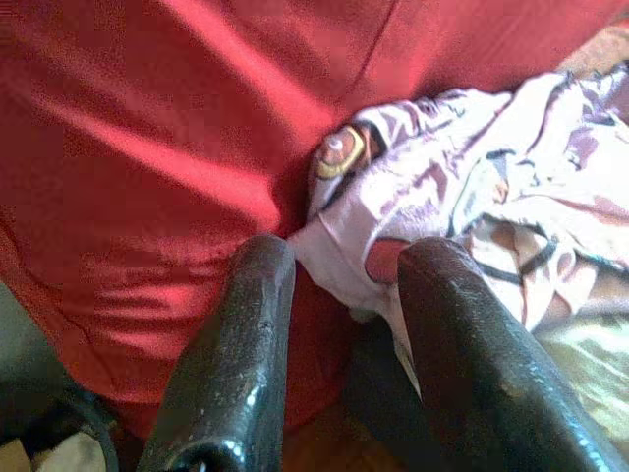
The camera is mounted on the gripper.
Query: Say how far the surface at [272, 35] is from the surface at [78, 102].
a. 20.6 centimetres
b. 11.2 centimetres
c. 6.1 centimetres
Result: b
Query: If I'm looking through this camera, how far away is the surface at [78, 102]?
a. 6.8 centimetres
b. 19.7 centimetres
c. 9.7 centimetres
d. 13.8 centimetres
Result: b
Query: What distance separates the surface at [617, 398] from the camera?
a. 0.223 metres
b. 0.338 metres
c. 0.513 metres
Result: b
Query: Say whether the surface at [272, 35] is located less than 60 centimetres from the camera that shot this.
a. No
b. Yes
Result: b
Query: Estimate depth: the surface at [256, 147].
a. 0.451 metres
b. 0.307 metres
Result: b
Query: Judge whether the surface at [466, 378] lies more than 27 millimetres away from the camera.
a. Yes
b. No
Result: a
